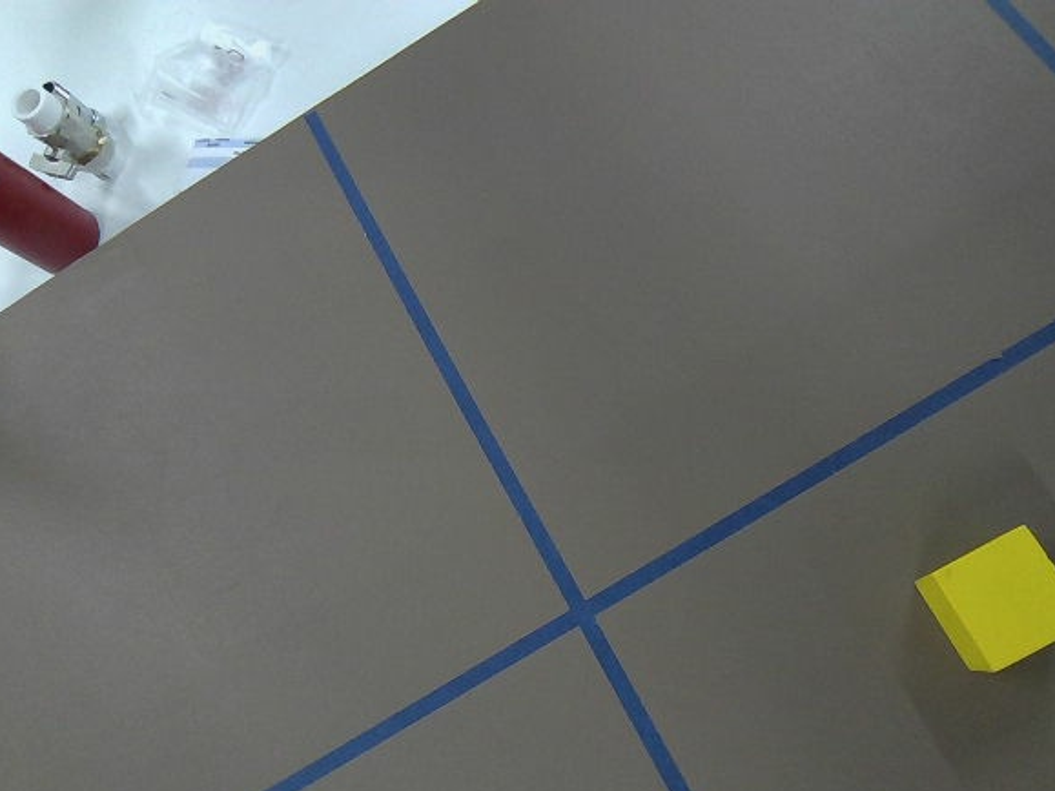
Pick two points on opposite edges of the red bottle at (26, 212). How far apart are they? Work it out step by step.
Real size ≈ 6.2 cm
Edge pixels: (4, 246), (46, 182)
Apparent size = √((46 − 4)² + (246 − 182)²) = 77 px
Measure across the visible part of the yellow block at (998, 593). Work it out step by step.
Real size ≈ 5.1 cm
Edge pixels: (975, 549), (1031, 653)
Apparent size = √((1031 − 975)² + (653 − 549)²) = 118 px
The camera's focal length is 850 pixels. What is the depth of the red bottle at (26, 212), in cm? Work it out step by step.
Depth = focal length × real size ÷ apparent size = 850 × 6.2 ÷ 77 = 68.4 cm
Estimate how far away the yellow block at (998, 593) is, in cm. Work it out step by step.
Depth = focal length × real size ÷ apparent size = 850 × 5.1 ÷ 118 = 36.7 cm
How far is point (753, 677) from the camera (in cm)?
45.2
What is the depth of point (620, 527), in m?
0.486
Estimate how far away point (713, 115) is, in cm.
53.3
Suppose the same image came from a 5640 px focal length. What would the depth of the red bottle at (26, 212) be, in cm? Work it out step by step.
Depth = focal length × real size ÷ apparent size = 5640 × 6.2 ÷ 77 = 454.1 cm
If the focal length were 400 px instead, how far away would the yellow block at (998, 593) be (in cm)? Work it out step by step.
Depth = focal length × real size ÷ apparent size = 400 × 5.1 ÷ 118 = 17.3 cm
